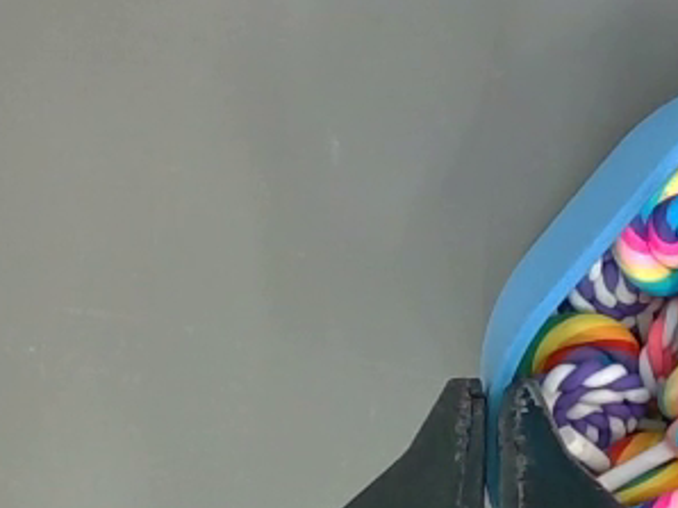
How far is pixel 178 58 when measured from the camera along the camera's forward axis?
174 millimetres

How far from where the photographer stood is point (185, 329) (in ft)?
0.610

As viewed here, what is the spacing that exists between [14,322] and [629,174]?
124mm

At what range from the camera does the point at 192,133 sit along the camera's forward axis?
0.177 meters

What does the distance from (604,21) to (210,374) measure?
0.344 feet

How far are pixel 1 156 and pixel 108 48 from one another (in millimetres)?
30

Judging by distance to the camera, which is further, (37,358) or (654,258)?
(37,358)

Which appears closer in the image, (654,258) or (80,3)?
(654,258)

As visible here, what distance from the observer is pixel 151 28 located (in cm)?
17.4

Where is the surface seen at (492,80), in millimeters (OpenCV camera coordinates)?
(29, -33, 168)

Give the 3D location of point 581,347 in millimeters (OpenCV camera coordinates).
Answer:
(42, 16, 152)

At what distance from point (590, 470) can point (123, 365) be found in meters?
0.096

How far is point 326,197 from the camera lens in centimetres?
17.7

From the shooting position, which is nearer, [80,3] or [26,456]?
[80,3]

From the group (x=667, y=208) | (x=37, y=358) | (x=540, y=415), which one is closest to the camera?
(x=540, y=415)

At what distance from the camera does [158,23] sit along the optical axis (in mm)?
173

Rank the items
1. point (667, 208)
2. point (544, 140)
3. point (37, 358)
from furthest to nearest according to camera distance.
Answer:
point (37, 358) > point (544, 140) > point (667, 208)

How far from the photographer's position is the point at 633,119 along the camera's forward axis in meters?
0.166

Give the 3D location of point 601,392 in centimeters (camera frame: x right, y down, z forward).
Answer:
(4.6, 2.4, 15.1)

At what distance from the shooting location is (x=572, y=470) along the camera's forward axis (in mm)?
98

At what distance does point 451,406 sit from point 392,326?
5.6cm

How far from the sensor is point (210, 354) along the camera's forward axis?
186mm
